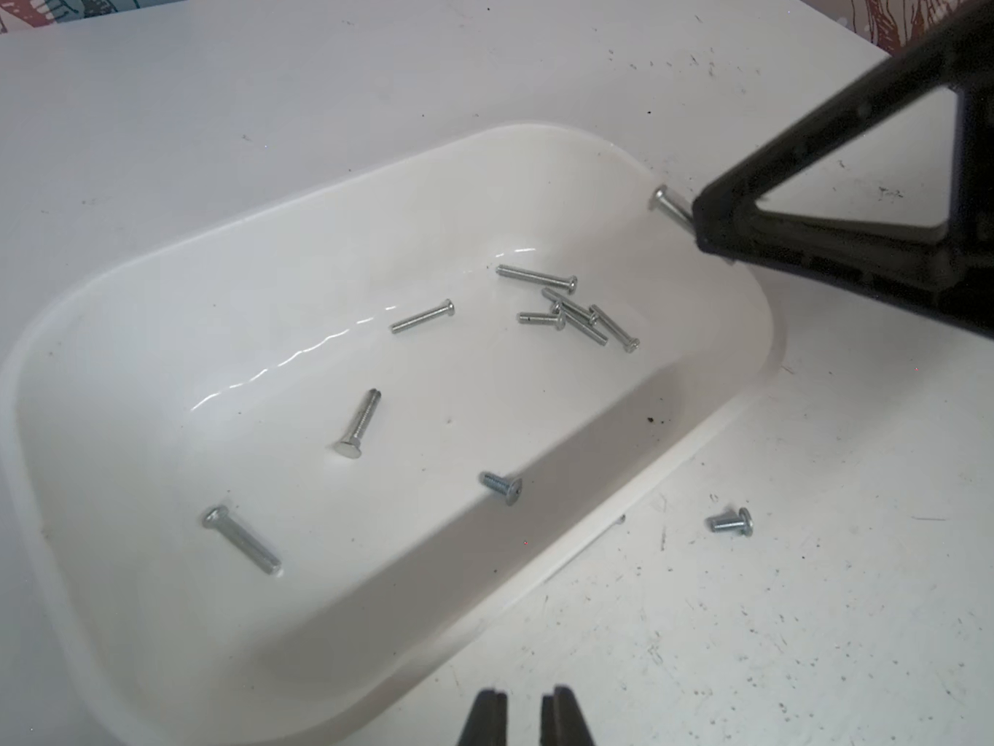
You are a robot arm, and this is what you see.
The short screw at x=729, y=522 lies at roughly 22 cm from the camera.
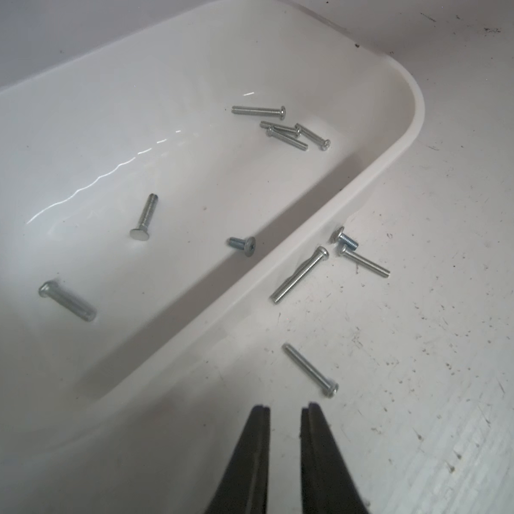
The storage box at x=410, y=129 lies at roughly 14 cm from the camera.
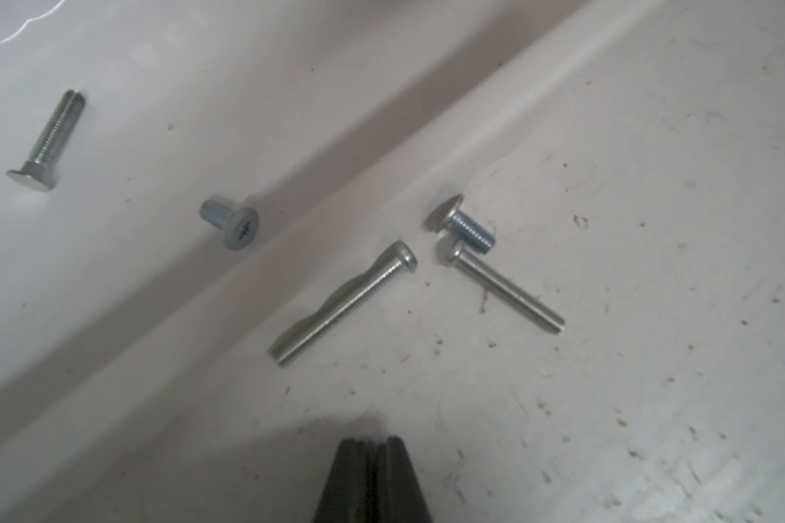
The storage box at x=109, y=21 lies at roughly 15 cm from the camera.
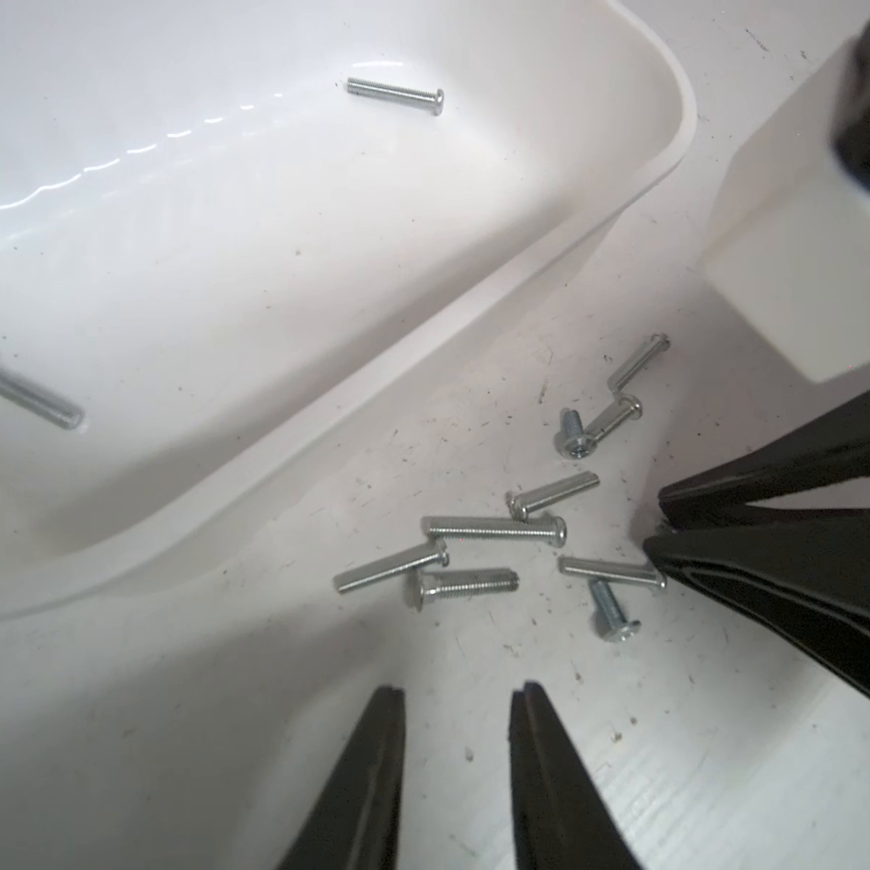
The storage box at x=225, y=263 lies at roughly 17 cm from the camera.
